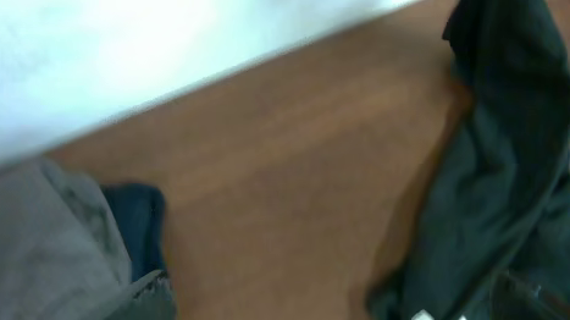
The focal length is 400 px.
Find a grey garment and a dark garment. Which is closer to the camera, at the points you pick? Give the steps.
Grey garment: pixel (36, 259), depth ≈ 32.7 cm
Dark garment: pixel (136, 199), depth ≈ 41.8 cm
Depths: 32.7 < 41.8
Closer to the camera: grey garment
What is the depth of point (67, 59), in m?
0.410
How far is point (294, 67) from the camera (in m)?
0.545
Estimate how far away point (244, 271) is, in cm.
42.3
